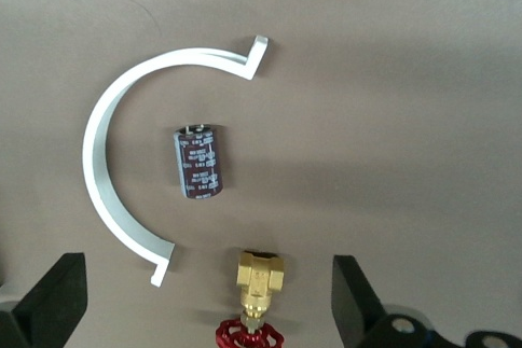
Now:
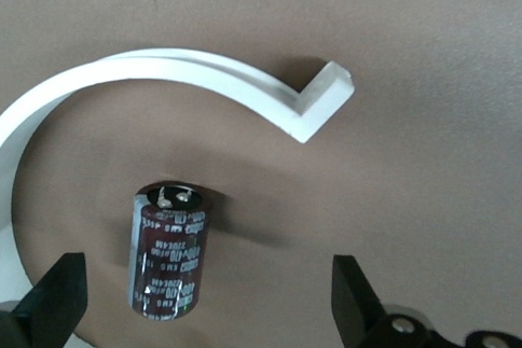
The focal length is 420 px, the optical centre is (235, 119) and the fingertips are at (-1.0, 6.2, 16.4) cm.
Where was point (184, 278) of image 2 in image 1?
[210, 170]
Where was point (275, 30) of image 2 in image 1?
[226, 27]
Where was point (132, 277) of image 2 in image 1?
[182, 177]
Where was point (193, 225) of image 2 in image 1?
[207, 138]
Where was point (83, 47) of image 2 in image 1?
[127, 63]
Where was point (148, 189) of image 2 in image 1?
[179, 129]
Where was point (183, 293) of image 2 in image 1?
[212, 180]
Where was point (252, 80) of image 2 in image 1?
[219, 55]
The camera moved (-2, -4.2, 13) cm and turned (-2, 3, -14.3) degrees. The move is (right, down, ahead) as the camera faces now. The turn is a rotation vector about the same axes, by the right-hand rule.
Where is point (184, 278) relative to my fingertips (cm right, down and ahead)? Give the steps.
Match in image 1: (210, 170)
Lens distortion: small
Without the rotation = (210, 170) rotated by (2, -3, 14.3) degrees = (178, 145)
Disparity in y = 145 − 278 = -133 px
Pixels from centre = 145 − 119 = 26 px
Depth = (focal length × move down − pixels from centre × move ahead) / disparity = (420 × (-4.2) − 26 × 13) / (-133) = (-1764 − 338) / (-133) = -2102 / (-133) = 15.8 cm
Right of the camera = (x − centre x) × depth / focal length = (184 − 235) × 15.8 / 420 = -1.9 cm
Down from the camera = (y − centre y) × depth / focal length = (278 − 119) × 15.8 / 420 = 6.0 cm
From the fingertips = (right, down, depth) − fingertips = (-1.9, 6.0, 15.8) − (-1.0, 6.2, 16.4) = (-0.9, -0.2, -0.6) cm
If I closed now, would that point be between the fingertips? yes
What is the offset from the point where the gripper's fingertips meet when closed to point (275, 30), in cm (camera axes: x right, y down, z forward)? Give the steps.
Match in image 1: (226, 27)
Lens distortion: small
Without the rotation = (226, 27) rotated by (2, -3, 14.3) degrees = (229, 9)
Disparity in x = 229 − 275 = -46 px
Pixels from centre = 229 − 235 = -6 px
Depth = (focal length × move right − pixels from centre × move ahead) / disparity = (420 × (-2) − (-6) × 13) / (-46) = (-840 − (-78)) / (-46) = -762 / (-46) = 16.6 cm
Right of the camera = (x − centre x) × depth / focal length = (275 − 235) × 16.6 / 420 = 1.6 cm
Down from the camera = (y − centre y) × depth / focal length = (30 − 119) × 16.6 / 420 = -3.5 cm
From the fingertips = (right, down, depth) − fingertips = (1.6, -3.5, 16.6) − (-1.0, 6.2, 16.4) = (2.6, -9.7, 0.2) cm
If I closed now, would that point be between the fingertips? no
